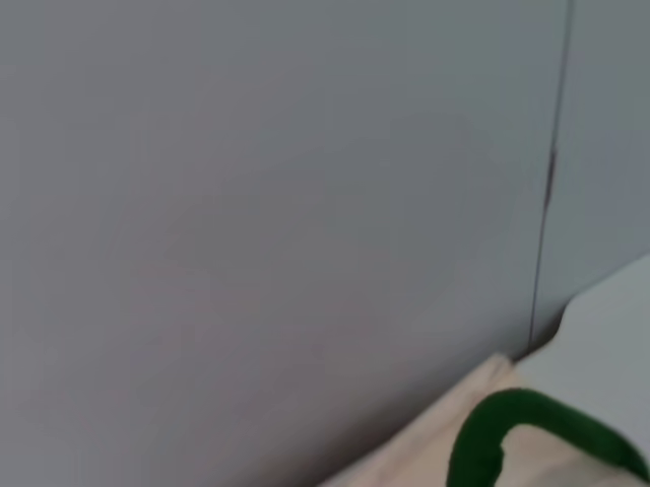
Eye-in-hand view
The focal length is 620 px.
Where along the depth axis is point (x=125, y=456), counting from the camera?
Answer:
36.5 cm.
Could you tell me how far apart point (x=423, y=397) and point (x=176, y=108) really are?
Answer:
31.5 cm.
What's the distance to point (x=199, y=214) from the camera position?
Answer:
30.0 cm.
How far off is point (x=177, y=234) from whoever took this picture?
Answer:
30.1 cm.
Determine the distance from point (x=98, y=391) to point (x=177, y=234).
Answer:
9.9 cm.
What's the distance from my viewpoint to point (x=176, y=108)?
Answer:
26.7 cm.
